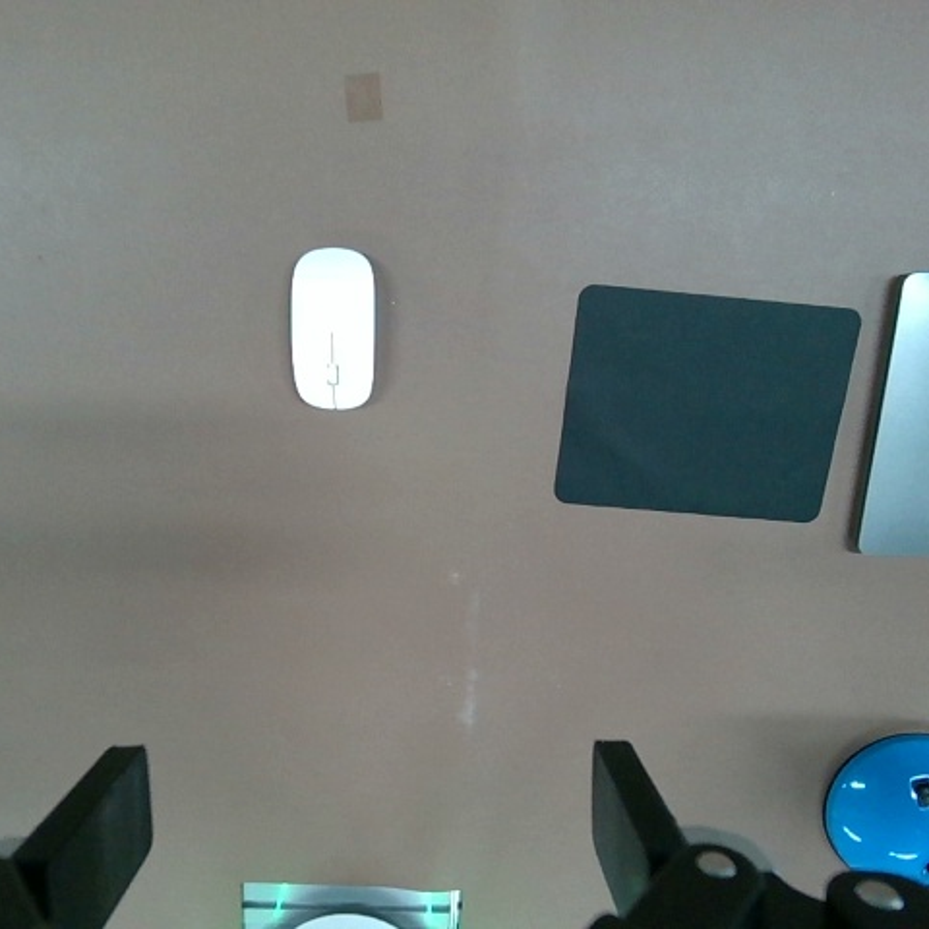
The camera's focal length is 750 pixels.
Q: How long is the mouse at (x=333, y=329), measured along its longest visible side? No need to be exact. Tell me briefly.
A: Somewhere around 4 inches.
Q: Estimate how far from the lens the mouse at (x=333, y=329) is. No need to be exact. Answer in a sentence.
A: The camera is 21 inches from the mouse at (x=333, y=329).
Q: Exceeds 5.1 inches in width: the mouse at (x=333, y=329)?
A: no
